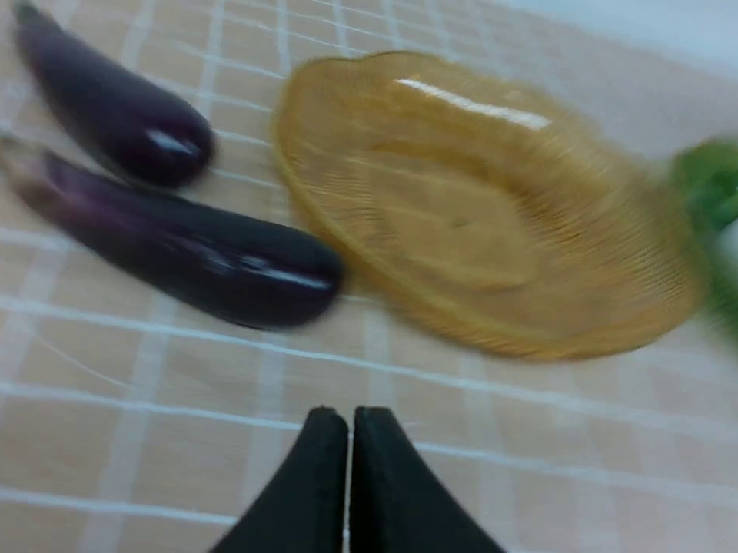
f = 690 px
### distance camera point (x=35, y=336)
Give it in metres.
0.250 m.

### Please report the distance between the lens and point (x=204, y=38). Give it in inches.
18.6 in.

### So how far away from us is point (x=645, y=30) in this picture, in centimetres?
79.3 cm.

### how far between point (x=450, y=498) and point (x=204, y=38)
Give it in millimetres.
450 mm.

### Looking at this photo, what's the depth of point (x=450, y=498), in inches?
3.3 in.

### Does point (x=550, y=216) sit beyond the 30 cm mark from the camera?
Yep.

